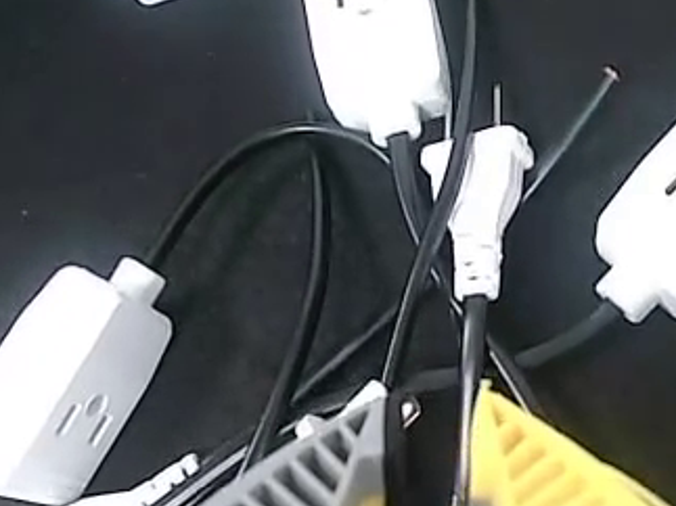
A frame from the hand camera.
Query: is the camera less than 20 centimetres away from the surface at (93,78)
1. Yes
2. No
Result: 2. No
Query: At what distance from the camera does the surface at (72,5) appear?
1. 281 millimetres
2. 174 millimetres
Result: 1. 281 millimetres
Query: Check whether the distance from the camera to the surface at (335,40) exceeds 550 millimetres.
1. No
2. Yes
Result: 1. No
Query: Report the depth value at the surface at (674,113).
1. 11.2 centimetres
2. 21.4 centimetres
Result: 2. 21.4 centimetres
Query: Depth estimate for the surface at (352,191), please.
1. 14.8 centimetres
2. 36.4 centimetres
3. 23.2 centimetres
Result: 3. 23.2 centimetres
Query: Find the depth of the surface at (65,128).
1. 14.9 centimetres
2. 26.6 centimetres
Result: 2. 26.6 centimetres
